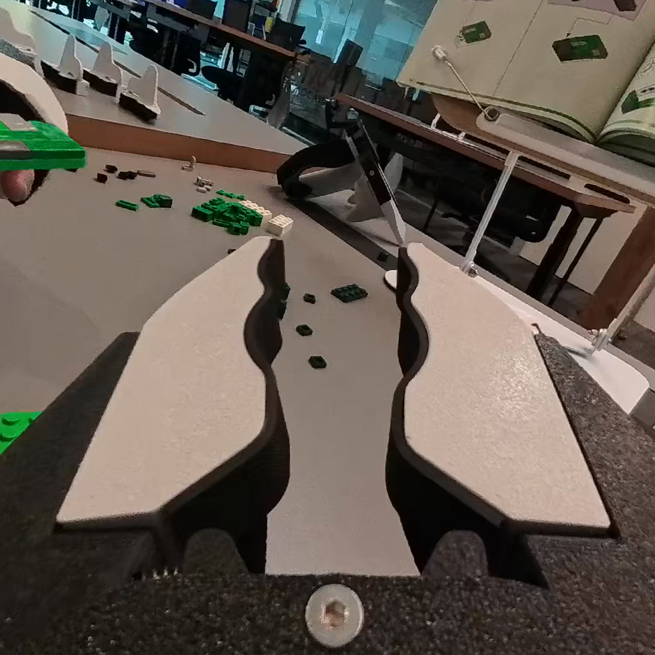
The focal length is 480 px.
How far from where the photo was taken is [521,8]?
1.213 feet

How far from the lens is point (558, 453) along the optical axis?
7.2 centimetres

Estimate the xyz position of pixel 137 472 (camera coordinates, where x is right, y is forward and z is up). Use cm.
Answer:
(-2.6, 7.0, -1.9)

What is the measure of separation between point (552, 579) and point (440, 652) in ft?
0.058

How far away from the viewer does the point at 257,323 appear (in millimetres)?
97

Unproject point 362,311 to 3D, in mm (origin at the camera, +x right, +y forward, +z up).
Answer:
(28, 376, 16)

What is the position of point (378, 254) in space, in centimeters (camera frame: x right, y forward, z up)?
(5.4, 49.9, 8.1)

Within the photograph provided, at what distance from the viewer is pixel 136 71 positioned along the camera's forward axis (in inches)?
34.45

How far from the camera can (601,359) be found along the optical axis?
1.473 ft

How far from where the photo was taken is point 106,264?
30.8 centimetres

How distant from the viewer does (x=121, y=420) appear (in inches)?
3.05

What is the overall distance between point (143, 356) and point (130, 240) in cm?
29.0

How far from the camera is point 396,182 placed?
257.0cm

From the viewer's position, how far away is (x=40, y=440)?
0.245 feet

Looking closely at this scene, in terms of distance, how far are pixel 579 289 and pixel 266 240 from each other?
393.8cm
